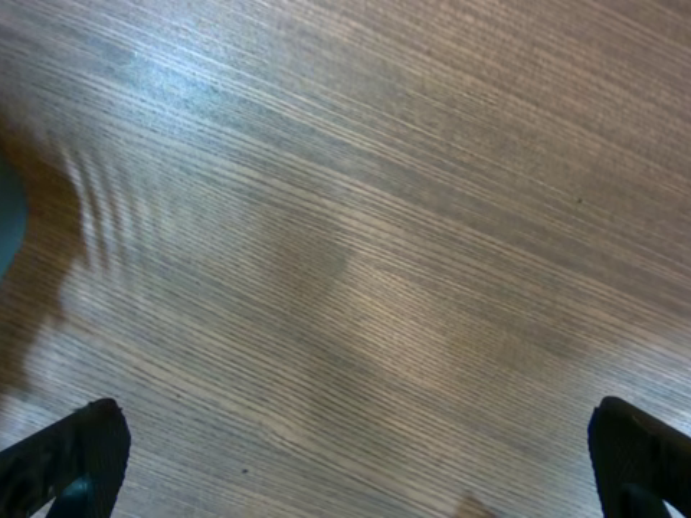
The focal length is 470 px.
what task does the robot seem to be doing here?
No clear task is visible; the open gripper is just over a mostly bare wood-grain surface.
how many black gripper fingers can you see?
There are two.
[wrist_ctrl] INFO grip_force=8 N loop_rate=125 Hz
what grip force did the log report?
The log reported a grip force of 8 N.
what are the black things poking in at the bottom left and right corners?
They look like the two fingers of the gripper.
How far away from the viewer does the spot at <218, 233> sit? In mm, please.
225 mm
